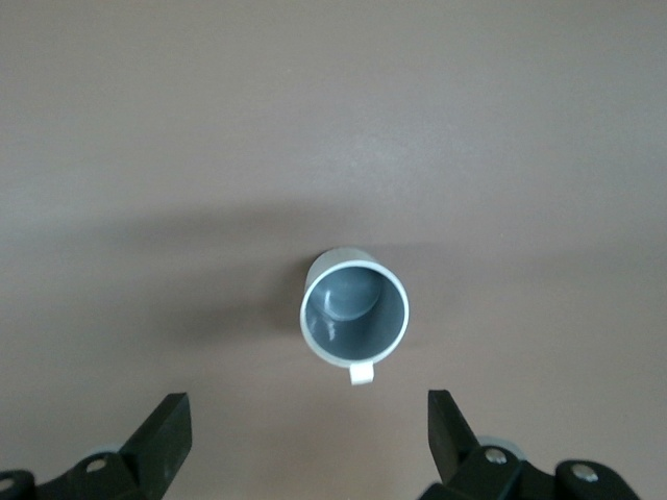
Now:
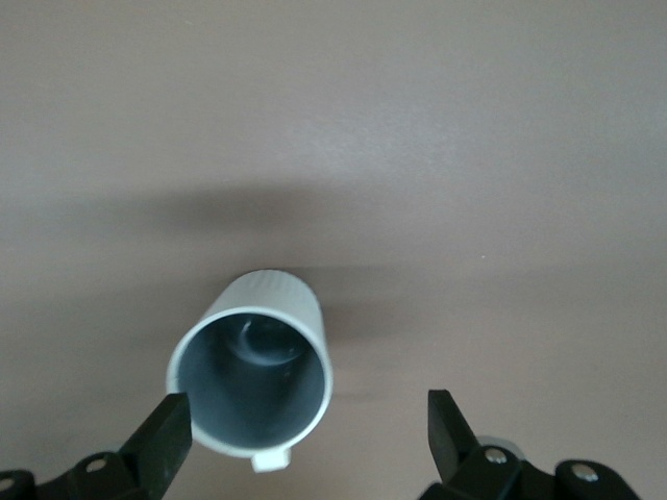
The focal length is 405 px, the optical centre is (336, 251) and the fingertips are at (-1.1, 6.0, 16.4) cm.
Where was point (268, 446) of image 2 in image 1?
[363, 359]
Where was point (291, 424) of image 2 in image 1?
[376, 347]
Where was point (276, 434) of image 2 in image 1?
[367, 353]
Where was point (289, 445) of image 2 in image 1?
[375, 361]
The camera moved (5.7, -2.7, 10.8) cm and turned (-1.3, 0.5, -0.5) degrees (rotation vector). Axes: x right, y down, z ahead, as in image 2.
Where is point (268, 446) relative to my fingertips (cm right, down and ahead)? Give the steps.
In image 1: (363, 359)
Lens distortion: small
Corrected for the turn = (363, 359) rotated by (1.3, -0.5, 0.5) degrees = (358, 349)
Shift in y = 349 − 446 = -97 px
Pixels from centre = 349 − 251 = 98 px
Depth = (focal length × move down − pixels from centre × move ahead) / shift = (405 × (-2.7) − 98 × 10.8) / (-97) = (-1093.5 − 1058.4) / (-97) = -2151.9 / (-97) = 22.2 cm
Right of the camera = (x − centre x) × depth / focal length = (268 − 336) × 22.2 / 405 = -3.7 cm
Down from the camera = (y − centre y) × depth / focal length = (446 − 251) × 22.2 / 405 = 10.7 cm
From the fingertips = (right, down, depth) − fingertips = (-3.7, 10.7, 22.2) − (-1.1, 6.0, 16.4) = (-2.6, 4.7, 5.8) cm
Between the fingers? no
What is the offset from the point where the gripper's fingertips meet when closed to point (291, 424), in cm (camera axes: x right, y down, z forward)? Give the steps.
In image 1: (376, 347)
Lens distortion: small
Corrected for the turn = (376, 347) rotated by (1.3, -0.5, 0.5) degrees = (371, 338)
Shift in y = 338 − 424 = -86 px
Pixels from centre = 338 − 251 = 87 px
Depth = (focal length × move down − pixels from centre × move ahead) / shift = (405 × (-2.7) − 87 × 10.8) / (-86) = (-1093.5 − 939.6) / (-86) = -2033.1 / (-86) = 23.6 cm
Right of the camera = (x − centre x) × depth / focal length = (291 − 336) × 23.6 / 405 = -2.6 cm
Down from the camera = (y − centre y) × depth / focal length = (424 − 251) × 23.6 / 405 = 10.1 cm
From the fingertips = (right, down, depth) − fingertips = (-2.6, 10.1, 23.6) − (-1.1, 6.0, 16.4) = (-1.5, 4.1, 7.2) cm
Between the fingers? no
